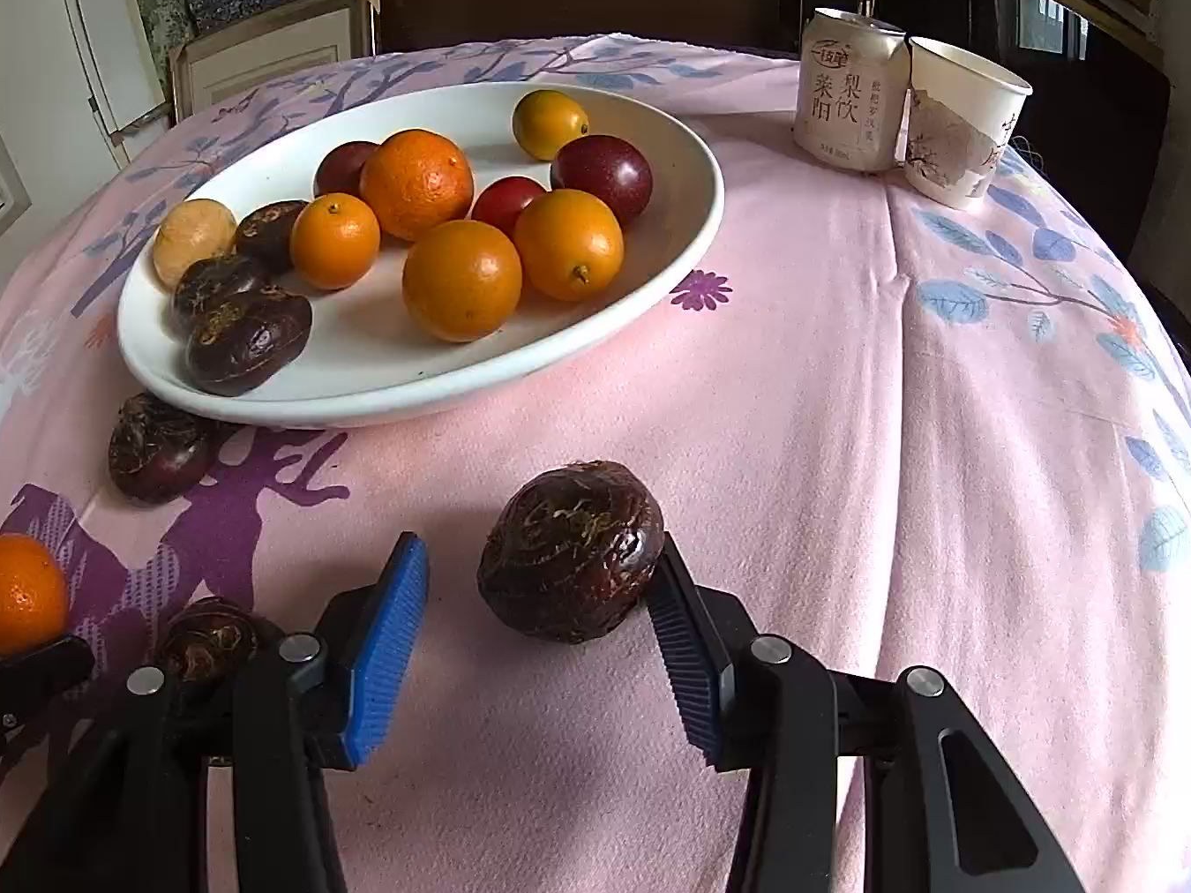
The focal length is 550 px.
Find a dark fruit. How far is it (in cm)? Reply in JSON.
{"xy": [571, 553], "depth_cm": 9.7}
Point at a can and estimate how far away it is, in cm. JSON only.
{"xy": [855, 63], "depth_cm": 20.3}
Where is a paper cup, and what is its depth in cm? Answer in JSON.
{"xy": [963, 115], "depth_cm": 17.8}
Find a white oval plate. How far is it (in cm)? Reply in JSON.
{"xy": [370, 366], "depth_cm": 17.1}
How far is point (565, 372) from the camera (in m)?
0.171
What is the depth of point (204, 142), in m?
0.414
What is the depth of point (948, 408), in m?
0.141
